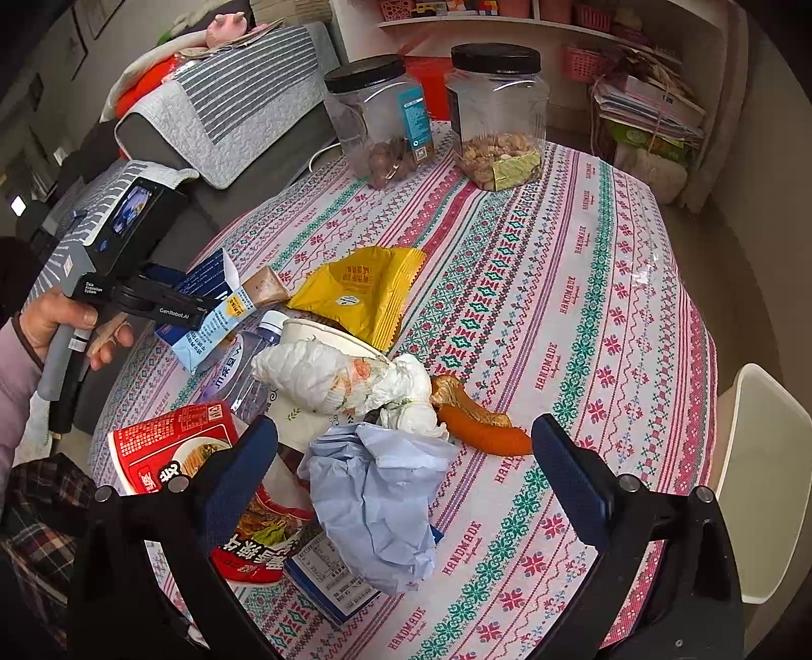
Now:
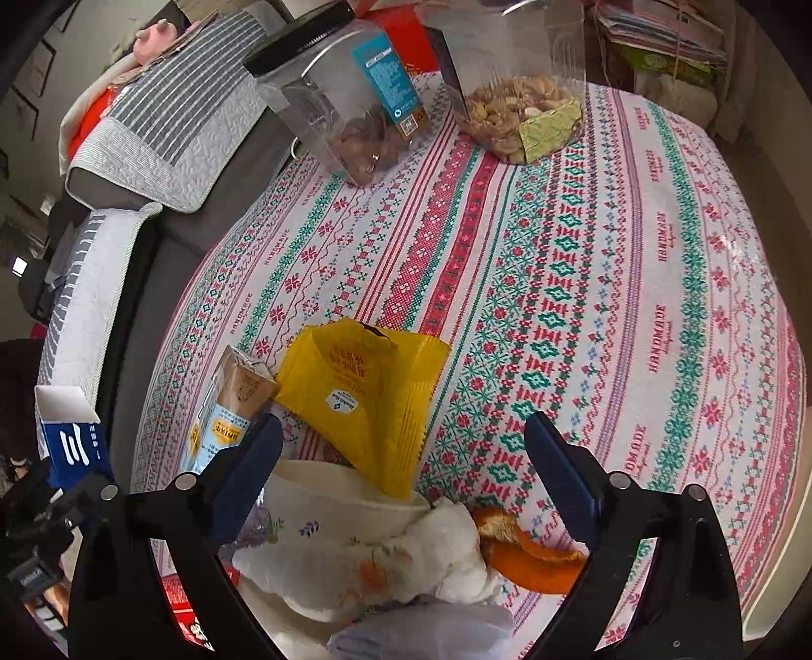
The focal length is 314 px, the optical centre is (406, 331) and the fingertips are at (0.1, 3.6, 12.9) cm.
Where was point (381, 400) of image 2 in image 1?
[378, 289]
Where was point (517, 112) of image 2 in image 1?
[496, 156]
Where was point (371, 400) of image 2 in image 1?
[370, 294]
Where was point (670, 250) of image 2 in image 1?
[584, 247]
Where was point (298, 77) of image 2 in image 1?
[358, 104]
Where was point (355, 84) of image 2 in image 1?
[393, 117]
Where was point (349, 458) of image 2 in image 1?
[349, 329]
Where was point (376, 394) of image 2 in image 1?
[374, 288]
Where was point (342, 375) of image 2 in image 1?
[350, 286]
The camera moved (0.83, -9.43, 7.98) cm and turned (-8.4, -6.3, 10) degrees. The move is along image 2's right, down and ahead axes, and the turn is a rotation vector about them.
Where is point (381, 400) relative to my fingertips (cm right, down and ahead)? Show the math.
In image 1: (378, 289)
Lens distortion: small
Corrected for the turn = (378, 289) rotated by (8.4, 6.3, -10) degrees = (401, 244)
Shift in y = 244 - 400 = -156 px
Pixels from centre = 244 - 331 = -87 px
Depth = (focal length · move down - pixels from centre · move ahead) / shift = (314 · (-9.43) - (-87) · 7.98) / (-156) = (-2961.02 - (-694.26)) / (-156) = -2266.76 / (-156) = 14.5 cm
Right of the camera = (x - centre x) · depth / focal length = (381 - 406) · 14.5 / 314 = -1.2 cm
Down from the camera = (y - centre y) · depth / focal length = (400 - 331) · 14.5 / 314 = 3.2 cm
From the fingertips = (right, down, depth) - fingertips = (-1.2, 3.2, 14.5) - (0.1, 3.6, 12.9) = (-1.3, -0.4, 1.6) cm
Would the fingertips close on that exact spot? no
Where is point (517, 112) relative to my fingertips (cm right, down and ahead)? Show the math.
In image 1: (496, 156)
Lens distortion: significant, but it mostly cancels in the depth
Corrected for the turn = (496, 156) rotated by (8.4, 6.3, -10) degrees = (505, 63)
Shift in y = 63 - 112 = -49 px
Pixels from centre = 63 - 331 = -268 px
Depth = (focal length · move down - pixels from centre · move ahead) / shift = (314 · (-9.43) - (-268) · 7.98) / (-49) = (-2961.02 - (-2138.64)) / (-49) = -822.38 / (-49) = 16.8 cm
Right of the camera ≈ 7.7 cm
Down from the camera ≈ -15.2 cm
From the fingertips = (right, down, depth) - fingertips = (7.7, -15.2, 16.8) - (0.1, 3.6, 12.9) = (7.6, -18.8, 3.9) cm
Would the fingertips close on that exact spot? no
